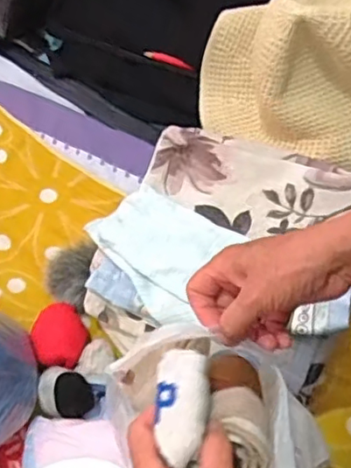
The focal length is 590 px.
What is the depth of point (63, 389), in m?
0.619
